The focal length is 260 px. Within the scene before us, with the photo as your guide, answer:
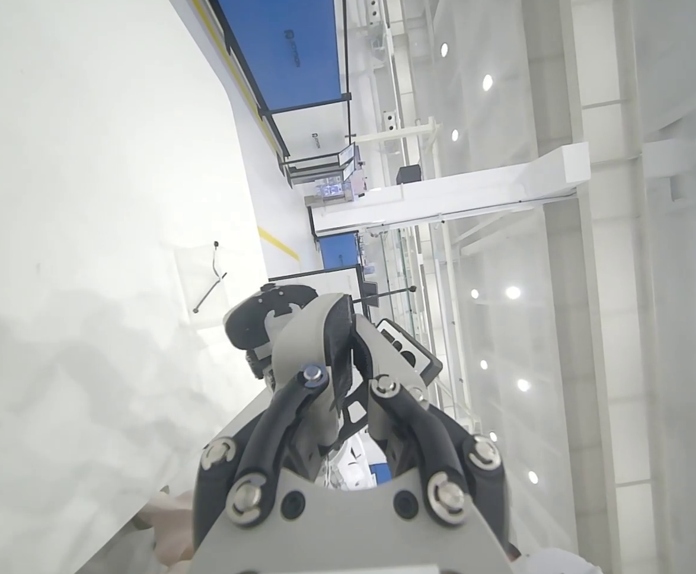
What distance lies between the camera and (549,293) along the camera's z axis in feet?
10.833

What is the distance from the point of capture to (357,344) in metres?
0.114

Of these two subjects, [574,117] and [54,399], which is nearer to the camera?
[54,399]

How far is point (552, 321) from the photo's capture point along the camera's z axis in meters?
3.289

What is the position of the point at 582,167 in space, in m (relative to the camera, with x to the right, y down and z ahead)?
(2.408, -1.208, 2.805)

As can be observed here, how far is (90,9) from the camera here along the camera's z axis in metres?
0.243

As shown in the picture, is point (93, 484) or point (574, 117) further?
point (574, 117)

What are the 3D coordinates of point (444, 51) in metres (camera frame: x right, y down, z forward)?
(1.459, -3.505, 4.247)

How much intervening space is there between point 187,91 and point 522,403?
4700mm

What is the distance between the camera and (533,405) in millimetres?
3533

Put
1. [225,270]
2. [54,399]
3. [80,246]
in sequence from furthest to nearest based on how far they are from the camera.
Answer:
[225,270], [80,246], [54,399]

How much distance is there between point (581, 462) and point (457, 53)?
5700 millimetres

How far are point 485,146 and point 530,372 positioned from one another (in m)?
3.195

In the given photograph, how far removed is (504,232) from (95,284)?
14.373 feet

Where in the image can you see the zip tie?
[390,293]

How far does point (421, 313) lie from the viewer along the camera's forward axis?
4.589 metres

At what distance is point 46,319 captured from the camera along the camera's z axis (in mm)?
163

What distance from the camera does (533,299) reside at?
11.402 ft
